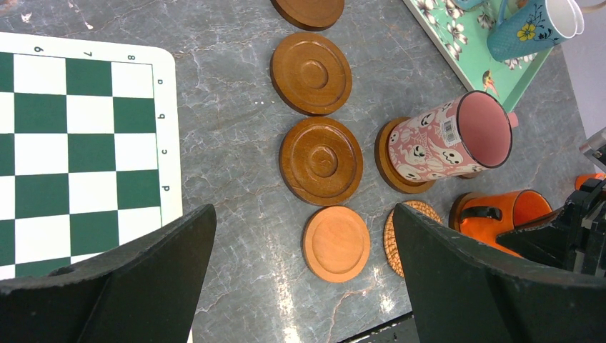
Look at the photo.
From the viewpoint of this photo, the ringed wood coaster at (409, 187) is 421 mm away.
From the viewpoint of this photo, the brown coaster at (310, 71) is 392 mm away.
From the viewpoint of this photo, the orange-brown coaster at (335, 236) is 370 mm away.
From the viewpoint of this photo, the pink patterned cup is 320 mm away.
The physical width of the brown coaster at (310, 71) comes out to 108 mm.
